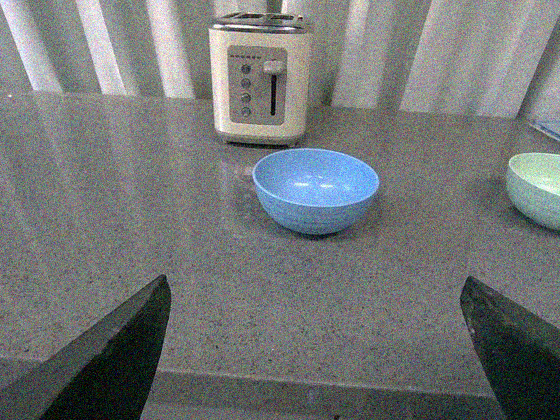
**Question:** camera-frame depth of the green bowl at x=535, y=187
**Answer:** That's 37.7 centimetres.

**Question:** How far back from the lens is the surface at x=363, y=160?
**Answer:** About 55.3 centimetres from the camera.

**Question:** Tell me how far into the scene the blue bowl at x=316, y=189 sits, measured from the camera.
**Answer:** It's 43.8 centimetres away.

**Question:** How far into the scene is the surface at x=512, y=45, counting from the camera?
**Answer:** Roughly 71.0 centimetres from the viewpoint.

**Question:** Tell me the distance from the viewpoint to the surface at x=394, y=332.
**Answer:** Around 27.0 centimetres.

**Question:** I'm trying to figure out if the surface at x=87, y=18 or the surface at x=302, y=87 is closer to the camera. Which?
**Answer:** The surface at x=302, y=87 sits closer.

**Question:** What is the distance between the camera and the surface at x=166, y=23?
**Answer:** 73.5 centimetres from the camera.

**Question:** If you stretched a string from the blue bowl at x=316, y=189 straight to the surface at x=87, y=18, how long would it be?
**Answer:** About 67.0 centimetres.

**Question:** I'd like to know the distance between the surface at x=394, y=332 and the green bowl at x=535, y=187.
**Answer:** About 25.0 centimetres.

